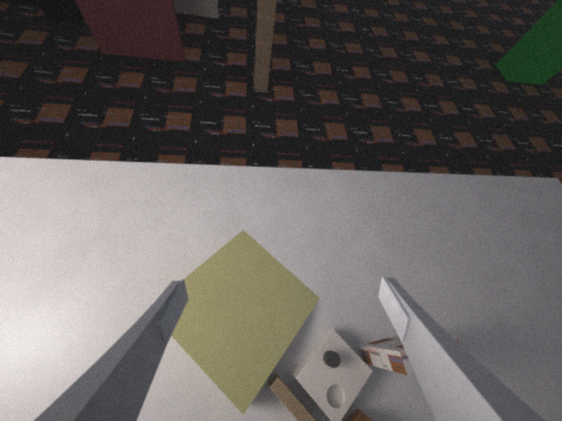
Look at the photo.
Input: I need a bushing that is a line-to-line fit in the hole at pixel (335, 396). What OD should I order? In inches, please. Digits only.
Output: 0.9
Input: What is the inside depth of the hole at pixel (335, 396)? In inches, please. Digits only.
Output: 0.3
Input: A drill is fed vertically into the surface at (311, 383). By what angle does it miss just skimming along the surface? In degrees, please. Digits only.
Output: 90
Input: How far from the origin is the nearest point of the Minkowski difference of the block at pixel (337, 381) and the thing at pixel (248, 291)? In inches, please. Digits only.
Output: 1.1
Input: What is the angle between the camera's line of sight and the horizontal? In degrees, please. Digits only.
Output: 62
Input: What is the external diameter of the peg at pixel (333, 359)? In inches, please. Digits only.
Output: 0.7
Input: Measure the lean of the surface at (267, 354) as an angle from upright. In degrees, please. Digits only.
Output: 77
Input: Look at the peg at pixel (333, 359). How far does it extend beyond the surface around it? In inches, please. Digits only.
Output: 0.6
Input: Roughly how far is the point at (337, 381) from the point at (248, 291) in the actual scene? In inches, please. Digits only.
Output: 6.1
